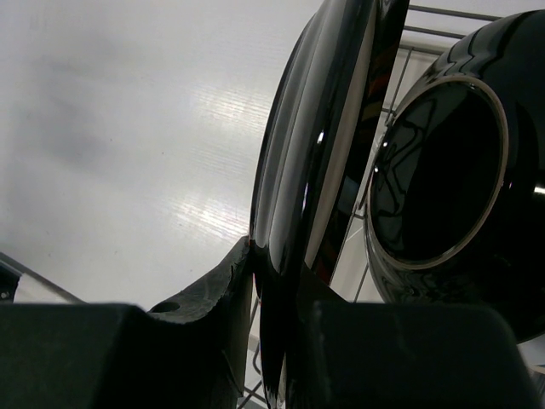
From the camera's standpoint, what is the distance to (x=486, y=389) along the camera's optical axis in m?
0.03

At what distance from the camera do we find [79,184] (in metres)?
0.56

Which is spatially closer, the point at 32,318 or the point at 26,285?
the point at 32,318

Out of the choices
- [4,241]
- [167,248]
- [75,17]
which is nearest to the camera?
[167,248]

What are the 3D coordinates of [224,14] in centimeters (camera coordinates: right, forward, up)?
(-7.3, 44.5, 25.3)

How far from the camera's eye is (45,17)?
56.8 cm

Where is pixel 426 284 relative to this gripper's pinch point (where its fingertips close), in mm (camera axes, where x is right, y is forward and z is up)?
(99, 64, -34)

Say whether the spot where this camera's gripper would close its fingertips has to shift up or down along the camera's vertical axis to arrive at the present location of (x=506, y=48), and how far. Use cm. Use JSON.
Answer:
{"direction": "up", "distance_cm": 11.1}

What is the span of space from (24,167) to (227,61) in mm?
448

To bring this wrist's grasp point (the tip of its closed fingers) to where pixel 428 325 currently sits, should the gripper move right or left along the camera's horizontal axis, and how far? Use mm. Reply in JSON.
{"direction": "right", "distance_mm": 20}

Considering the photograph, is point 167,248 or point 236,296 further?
point 167,248

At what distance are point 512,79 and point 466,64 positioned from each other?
0.04 m

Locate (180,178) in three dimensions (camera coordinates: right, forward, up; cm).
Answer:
(-14.3, 48.4, 3.5)

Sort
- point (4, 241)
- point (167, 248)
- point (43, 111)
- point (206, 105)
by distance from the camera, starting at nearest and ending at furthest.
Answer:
point (206, 105), point (167, 248), point (43, 111), point (4, 241)

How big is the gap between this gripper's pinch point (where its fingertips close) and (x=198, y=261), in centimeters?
35.5

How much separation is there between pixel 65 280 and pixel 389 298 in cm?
56.9

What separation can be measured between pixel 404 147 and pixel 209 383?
231 millimetres

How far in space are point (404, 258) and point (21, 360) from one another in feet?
0.75

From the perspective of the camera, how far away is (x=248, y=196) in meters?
0.45

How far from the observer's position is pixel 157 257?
0.51m

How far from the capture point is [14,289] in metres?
0.62

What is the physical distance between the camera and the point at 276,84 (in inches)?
16.69

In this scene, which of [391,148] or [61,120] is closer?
[391,148]

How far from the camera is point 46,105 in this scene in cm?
57.9

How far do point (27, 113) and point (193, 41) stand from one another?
1.201 ft

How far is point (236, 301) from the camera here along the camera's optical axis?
0.09m

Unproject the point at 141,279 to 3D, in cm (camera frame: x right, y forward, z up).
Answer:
(-21.4, 52.0, -11.9)
